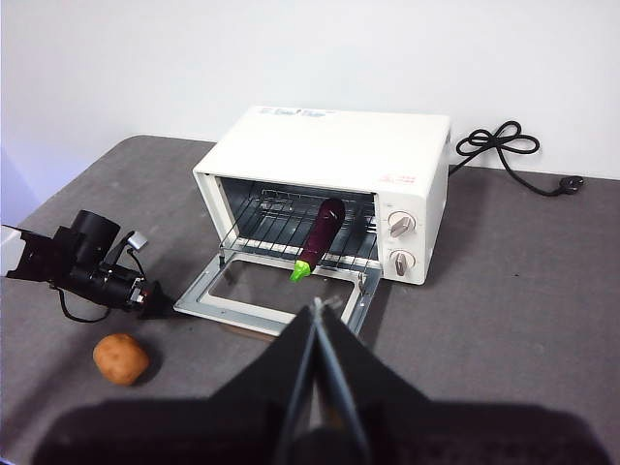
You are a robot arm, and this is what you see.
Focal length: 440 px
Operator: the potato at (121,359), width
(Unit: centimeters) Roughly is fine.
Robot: Something like 8 cm.
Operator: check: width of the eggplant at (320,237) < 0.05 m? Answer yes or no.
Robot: yes
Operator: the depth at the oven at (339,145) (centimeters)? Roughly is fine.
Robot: 67 cm from the camera.
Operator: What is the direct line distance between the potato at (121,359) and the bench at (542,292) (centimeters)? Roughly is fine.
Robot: Close to 63 cm.
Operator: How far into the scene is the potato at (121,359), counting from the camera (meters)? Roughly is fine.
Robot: 0.61 m.
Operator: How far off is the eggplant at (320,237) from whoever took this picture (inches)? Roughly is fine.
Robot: About 26 in from the camera.
